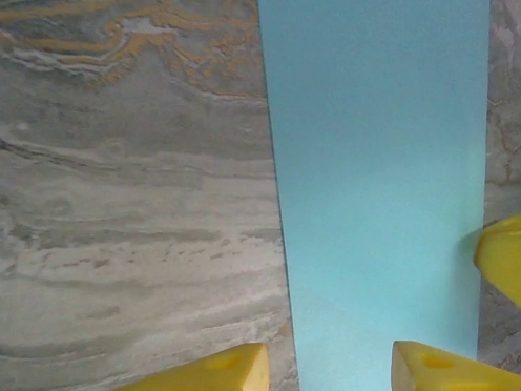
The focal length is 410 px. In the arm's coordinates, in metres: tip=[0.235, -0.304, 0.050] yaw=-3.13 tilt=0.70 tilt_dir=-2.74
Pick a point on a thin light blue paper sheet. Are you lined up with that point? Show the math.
Thin light blue paper sheet: pixel (374, 41)
Where the gripper would land if it went straight down: (253, 311)
Offset right in the picture ≈ 0.044 m
Offset up in the picture ≈ 0.079 m
Picture right, in the arm's axes = (cos(yaw), sin(yaw)) = (cos(-3.13), sin(-3.13)) = (-1.000, -0.012)
Picture up, in the arm's axes = (-sin(yaw), cos(yaw)) = (0.012, -1.000)
Move = offset right · picture right + offset up · picture up = 0.044 · (-1.000, -0.012) + 0.079 · (0.012, -1.000) = (-0.043, -0.080) m
New position = tip + move = (0.235, -0.304) + (-0.043, -0.080) = (0.192, -0.384) m
Length of the move = √((-0.043)² + (-0.080)²) = 0.091 m
Lined up (within 0.02 m)? 0.091 ≥ 0.02, so no
